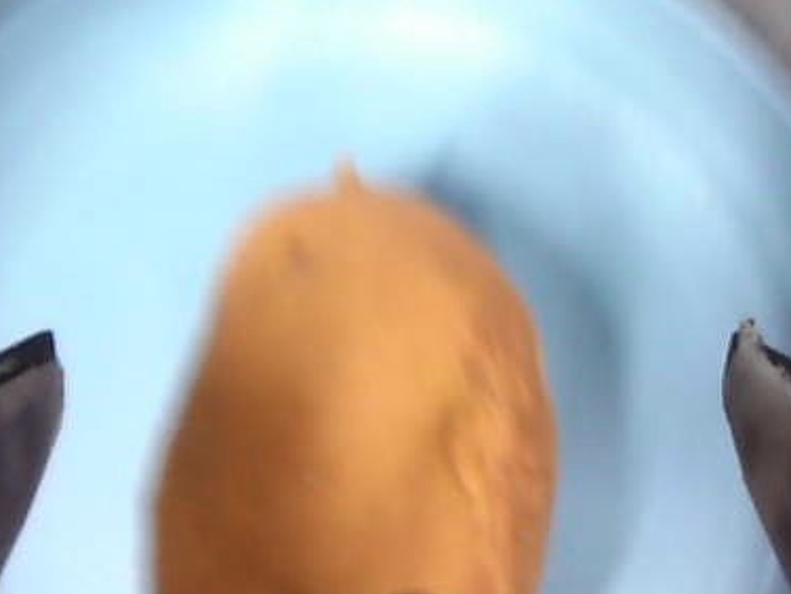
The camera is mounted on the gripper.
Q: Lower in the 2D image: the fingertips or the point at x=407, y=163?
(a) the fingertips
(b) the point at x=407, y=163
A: a
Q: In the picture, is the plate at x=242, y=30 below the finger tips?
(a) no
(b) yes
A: a
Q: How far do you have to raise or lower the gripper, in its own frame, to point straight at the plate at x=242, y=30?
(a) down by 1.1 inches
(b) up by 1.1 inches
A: b
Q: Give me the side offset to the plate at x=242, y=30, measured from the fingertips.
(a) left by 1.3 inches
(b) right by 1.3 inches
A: a
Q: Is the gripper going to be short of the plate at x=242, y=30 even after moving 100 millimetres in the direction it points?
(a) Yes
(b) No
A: b
